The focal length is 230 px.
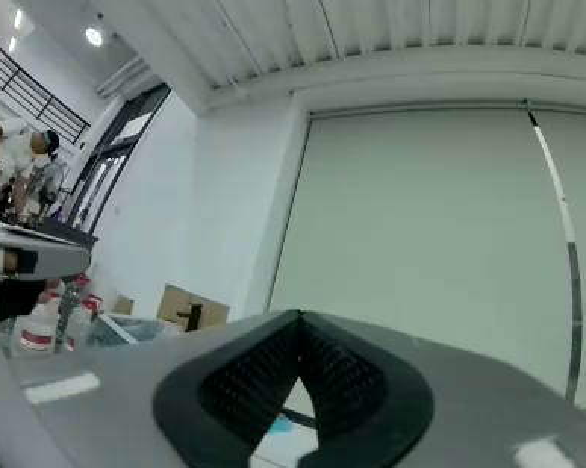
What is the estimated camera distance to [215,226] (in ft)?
4.96

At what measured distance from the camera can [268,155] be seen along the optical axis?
61.28 inches

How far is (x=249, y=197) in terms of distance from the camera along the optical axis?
1.48 metres

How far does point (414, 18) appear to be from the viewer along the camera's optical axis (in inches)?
41.35

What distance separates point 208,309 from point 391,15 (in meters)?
2.25

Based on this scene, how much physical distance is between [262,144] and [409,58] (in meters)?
1.30

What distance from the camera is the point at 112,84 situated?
4.46m

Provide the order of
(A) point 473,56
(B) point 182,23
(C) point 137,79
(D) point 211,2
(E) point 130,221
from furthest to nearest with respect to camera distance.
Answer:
(C) point 137,79 > (E) point 130,221 > (B) point 182,23 > (D) point 211,2 > (A) point 473,56

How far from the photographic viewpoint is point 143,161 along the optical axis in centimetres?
239.5

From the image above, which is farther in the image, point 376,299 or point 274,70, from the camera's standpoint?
point 274,70

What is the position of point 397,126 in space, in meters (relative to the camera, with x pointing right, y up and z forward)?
(0.759, 0.762, 1.439)

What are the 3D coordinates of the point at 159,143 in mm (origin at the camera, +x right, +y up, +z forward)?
(-1609, 1042, 2380)

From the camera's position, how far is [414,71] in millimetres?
1282

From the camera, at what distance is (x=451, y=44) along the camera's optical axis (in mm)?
1126

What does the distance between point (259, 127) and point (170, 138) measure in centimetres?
131.0

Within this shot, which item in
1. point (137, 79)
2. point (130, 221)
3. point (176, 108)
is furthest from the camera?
point (137, 79)

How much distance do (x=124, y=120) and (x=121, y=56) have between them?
5.657 ft

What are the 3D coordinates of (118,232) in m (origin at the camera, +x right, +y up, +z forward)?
(-1.788, -0.033, 2.055)

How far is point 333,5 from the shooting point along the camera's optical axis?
1.09 m

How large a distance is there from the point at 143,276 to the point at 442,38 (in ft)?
9.70

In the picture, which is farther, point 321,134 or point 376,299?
point 321,134

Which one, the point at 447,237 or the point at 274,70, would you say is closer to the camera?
the point at 447,237

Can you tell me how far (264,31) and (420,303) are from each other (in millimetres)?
2173
